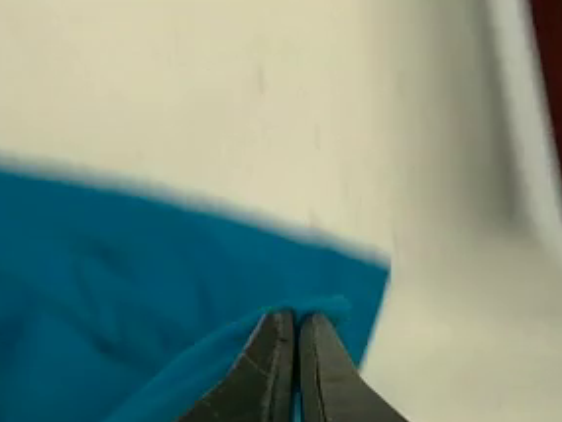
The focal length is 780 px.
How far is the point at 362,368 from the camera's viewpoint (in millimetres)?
384

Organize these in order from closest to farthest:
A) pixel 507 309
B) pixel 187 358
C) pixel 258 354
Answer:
pixel 258 354
pixel 187 358
pixel 507 309

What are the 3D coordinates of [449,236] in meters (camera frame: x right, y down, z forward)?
(0.088, 0.014, 0.403)

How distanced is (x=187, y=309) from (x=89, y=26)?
155 millimetres

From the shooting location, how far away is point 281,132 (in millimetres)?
405

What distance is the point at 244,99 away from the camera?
15.98 inches

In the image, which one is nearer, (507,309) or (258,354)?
(258,354)

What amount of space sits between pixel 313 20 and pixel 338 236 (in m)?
0.118

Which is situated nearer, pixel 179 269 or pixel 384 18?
pixel 179 269

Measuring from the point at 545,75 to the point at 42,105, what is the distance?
245 mm

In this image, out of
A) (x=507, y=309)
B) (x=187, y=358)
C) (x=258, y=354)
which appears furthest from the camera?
(x=507, y=309)

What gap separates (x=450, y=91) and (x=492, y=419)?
0.573 feet

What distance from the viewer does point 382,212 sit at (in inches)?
15.81

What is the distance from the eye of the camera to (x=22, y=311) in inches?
14.59

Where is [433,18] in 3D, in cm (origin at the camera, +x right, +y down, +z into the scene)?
(8.4, -10.6, 42.7)

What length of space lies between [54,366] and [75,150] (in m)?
0.107

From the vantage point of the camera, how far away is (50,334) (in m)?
0.370

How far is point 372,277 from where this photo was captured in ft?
1.289

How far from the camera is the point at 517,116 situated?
308mm

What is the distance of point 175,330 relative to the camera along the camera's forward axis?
1.235 ft

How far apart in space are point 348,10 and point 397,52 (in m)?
0.035

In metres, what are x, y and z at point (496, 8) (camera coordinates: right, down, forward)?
(0.088, -0.083, 0.316)
